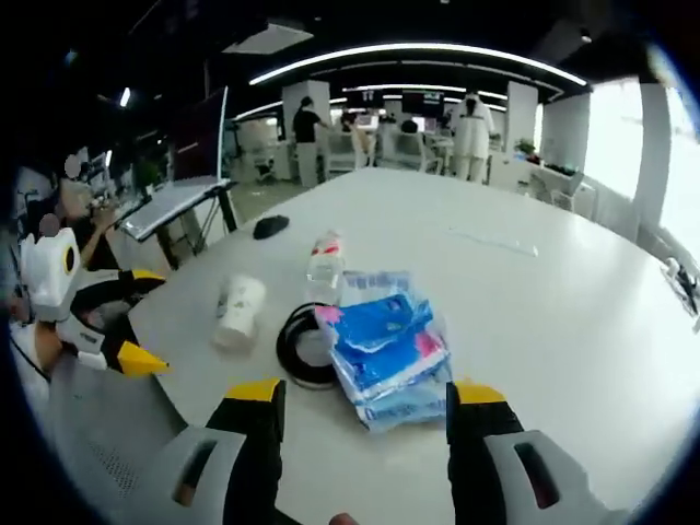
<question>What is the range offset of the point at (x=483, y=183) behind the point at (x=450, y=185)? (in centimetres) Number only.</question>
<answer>176.5</answer>
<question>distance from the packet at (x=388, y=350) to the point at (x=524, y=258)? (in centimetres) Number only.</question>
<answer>40.3</answer>
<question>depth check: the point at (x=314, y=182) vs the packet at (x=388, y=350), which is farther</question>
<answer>point at (x=314, y=182)</answer>
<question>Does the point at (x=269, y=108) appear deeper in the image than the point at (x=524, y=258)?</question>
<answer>Yes</answer>
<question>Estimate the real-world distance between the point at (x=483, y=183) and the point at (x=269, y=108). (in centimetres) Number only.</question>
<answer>480.3</answer>
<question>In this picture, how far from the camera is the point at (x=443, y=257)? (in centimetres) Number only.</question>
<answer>42.4</answer>
